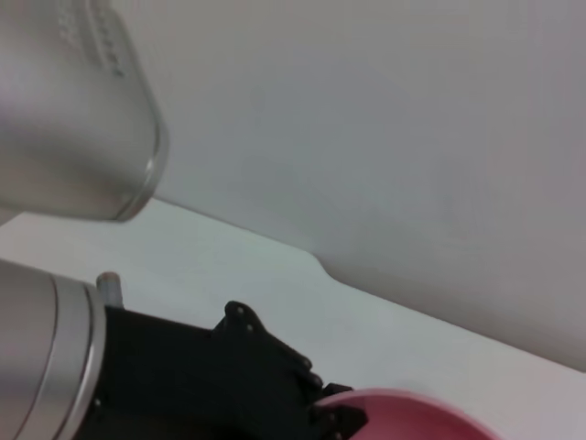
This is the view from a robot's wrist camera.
The estimated depth of the surface at x=146, y=64 from the camera is 21.4 in.
Measured point to point, the surface at x=475, y=79 and the surface at x=132, y=20 are 12.8 in apart.
Out of the surface at x=475, y=79 and the surface at x=132, y=20, the one further from the camera is the surface at x=132, y=20.
Out of the surface at x=354, y=192 and the surface at x=377, y=109, the one further from the camera is the surface at x=354, y=192.
In camera coordinates, the surface at x=341, y=170 has a depth of 18.7 in.
